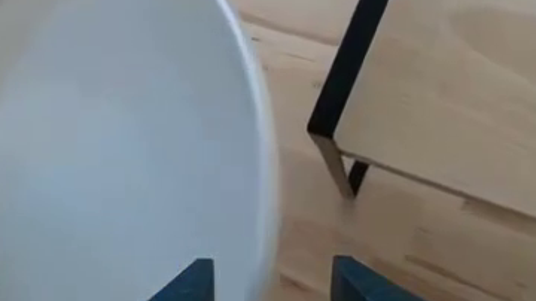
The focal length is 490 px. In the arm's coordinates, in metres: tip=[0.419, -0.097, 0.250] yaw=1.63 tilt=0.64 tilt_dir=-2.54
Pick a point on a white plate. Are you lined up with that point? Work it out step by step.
White plate: at (93, 170)
Going straight down, the gripper lands at: (371, 282)
Offset right in the picture: about -0.086 m
Offset up in the picture: about 0.042 m
Picture right, in the arm's axes = (cos(yaw), sin(yaw)) = (cos(1.63), sin(1.63)) = (-0.059, 0.998)
Picture up, in the arm's axes = (-sin(yaw), cos(yaw)) = (-0.998, -0.059)
Move = offset right * picture right + offset up * picture up = -0.086 * (-0.059, 0.998) + 0.042 * (-0.998, -0.059) = (-0.037, -0.088) m
Target = tip + move = (0.419, -0.097) + (-0.037, -0.088) = (0.382, -0.185) m
Length of the move = sqrt((-0.037)^2 + (-0.088)^2) = 0.095 m
Lined up (within 0.02 m)? 0.095 >= 0.02, so no
